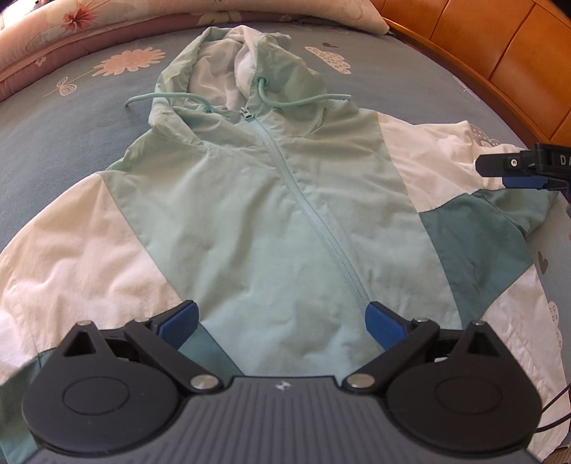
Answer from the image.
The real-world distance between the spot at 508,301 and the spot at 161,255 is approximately 0.332 metres.
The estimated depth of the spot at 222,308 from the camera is 0.167 metres.
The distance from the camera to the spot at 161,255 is 0.178 metres.
